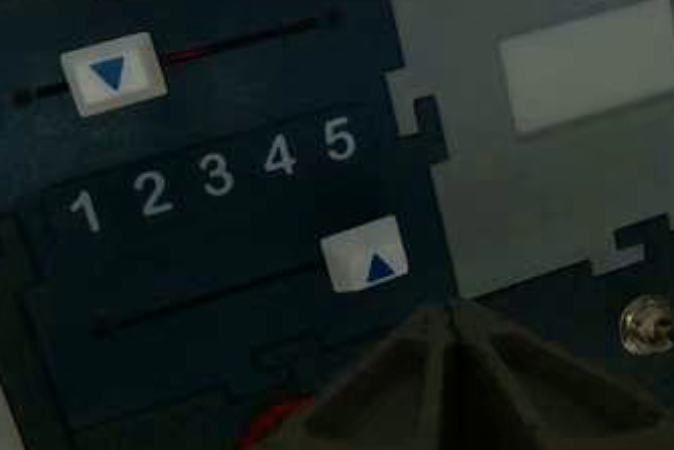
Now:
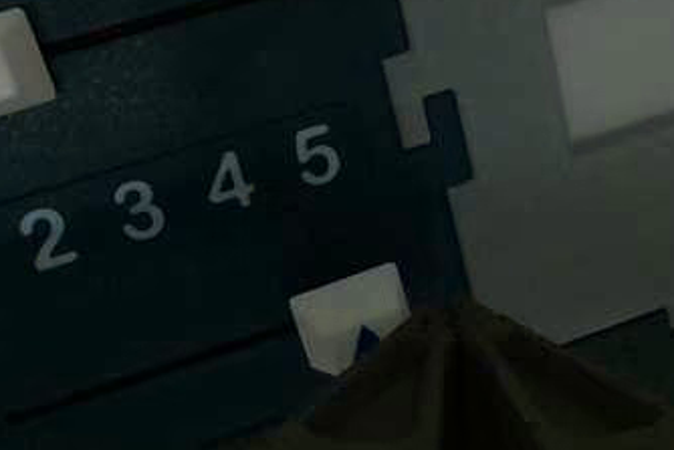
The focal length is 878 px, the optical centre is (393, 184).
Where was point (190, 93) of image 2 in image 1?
[254, 93]
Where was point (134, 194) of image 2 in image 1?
[213, 163]
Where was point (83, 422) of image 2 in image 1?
[170, 329]
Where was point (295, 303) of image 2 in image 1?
[324, 243]
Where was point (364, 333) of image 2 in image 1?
[375, 261]
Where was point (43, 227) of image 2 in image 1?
[150, 184]
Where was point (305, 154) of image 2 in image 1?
[331, 138]
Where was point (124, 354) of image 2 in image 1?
[201, 279]
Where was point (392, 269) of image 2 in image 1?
[393, 220]
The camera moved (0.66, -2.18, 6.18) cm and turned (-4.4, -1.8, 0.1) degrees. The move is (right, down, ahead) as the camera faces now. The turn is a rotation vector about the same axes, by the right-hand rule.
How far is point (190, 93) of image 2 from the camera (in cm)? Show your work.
Same point in image 1: (254, 93)
Lens distortion: small
Without the rotation = (254, 93) rotated by (4.4, 1.8, -0.1) degrees = (281, 25)
Disparity in x = 281 - 190 = 91 px
Pixels from centre = 281 - 393 = -112 px
Depth = (focal length × move right - pixels from centre × move ahead) / disparity = (878 × 0.66 - (-112) × 6.18) / 91 = (579.48 - (-692.16)) / 91 = 1271.64 / 91 = 14.0 cm
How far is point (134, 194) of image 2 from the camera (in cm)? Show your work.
Same point in image 1: (213, 163)
Lens distortion: small
Without the rotation = (213, 163) rotated by (4.4, 1.8, -0.1) degrees = (241, 96)
Disparity in x = 241 - 134 = 107 px
Pixels from centre = 241 - 393 = -152 px
Depth = (focal length × move right - pixels from centre × move ahead) / disparity = (878 × 0.66 - (-152) × 6.18) / 107 = (579.48 - (-939.36)) / 107 = 1518.84 / 107 = 14.2 cm
